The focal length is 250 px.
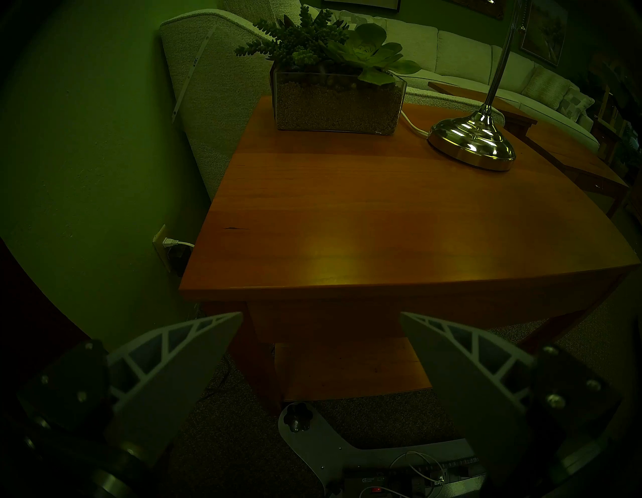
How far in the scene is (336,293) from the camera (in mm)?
182

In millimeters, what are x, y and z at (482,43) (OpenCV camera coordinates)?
(1685, -2149, 1987)

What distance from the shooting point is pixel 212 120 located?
60.3cm

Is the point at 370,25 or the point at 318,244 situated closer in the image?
the point at 318,244

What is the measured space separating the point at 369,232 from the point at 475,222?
12.2 centimetres

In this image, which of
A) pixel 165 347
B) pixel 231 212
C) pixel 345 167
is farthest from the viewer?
pixel 345 167

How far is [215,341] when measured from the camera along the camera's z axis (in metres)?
0.090

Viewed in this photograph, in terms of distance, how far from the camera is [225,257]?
19.2 centimetres

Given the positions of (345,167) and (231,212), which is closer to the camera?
(231,212)

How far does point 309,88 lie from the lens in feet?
1.119

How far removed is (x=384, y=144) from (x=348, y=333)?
0.296 m

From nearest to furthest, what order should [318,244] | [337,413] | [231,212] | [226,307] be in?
[226,307] < [318,244] < [231,212] < [337,413]

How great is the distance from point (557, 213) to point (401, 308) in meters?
0.281

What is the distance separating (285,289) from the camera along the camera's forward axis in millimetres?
177

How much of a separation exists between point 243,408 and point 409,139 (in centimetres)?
78.2

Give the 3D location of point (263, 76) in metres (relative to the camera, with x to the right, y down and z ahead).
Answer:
(-0.134, -0.408, 0.527)

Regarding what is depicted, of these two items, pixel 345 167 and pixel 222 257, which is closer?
pixel 222 257

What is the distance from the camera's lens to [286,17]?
0.340 metres

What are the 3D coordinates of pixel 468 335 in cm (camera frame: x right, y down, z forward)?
(5.0, 2.9, 7.6)

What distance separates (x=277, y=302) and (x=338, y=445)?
59.0 centimetres

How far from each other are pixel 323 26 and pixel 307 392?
0.754 m

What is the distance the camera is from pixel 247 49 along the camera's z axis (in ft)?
1.015

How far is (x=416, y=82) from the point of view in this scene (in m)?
1.776
